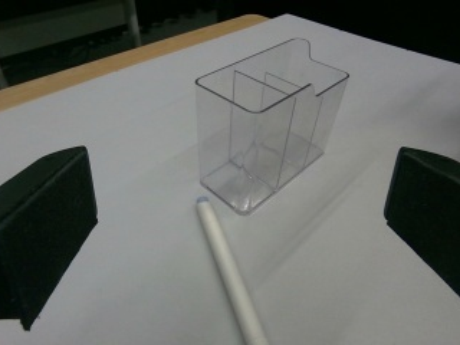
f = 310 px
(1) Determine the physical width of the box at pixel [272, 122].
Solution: 14.6cm
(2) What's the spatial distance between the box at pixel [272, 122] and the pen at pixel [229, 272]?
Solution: 10.8cm
